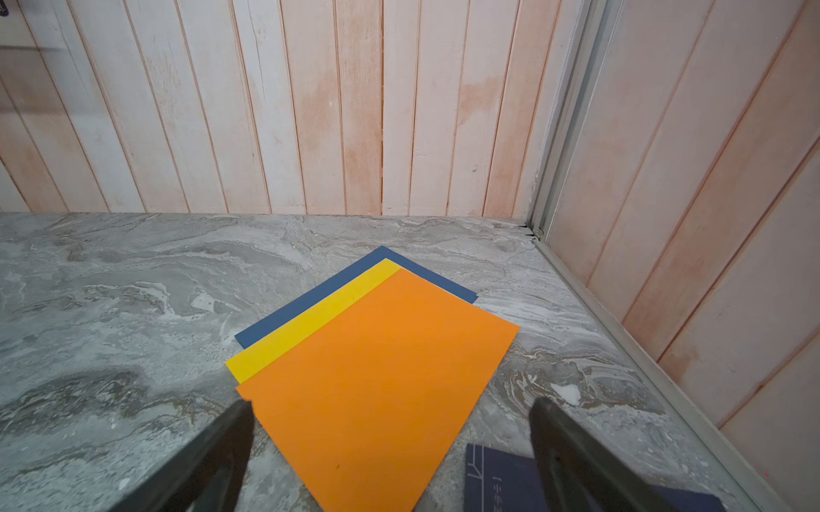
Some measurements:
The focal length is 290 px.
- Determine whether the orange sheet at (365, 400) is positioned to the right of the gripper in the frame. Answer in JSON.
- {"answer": false}
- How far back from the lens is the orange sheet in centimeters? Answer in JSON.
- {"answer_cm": 22.4}
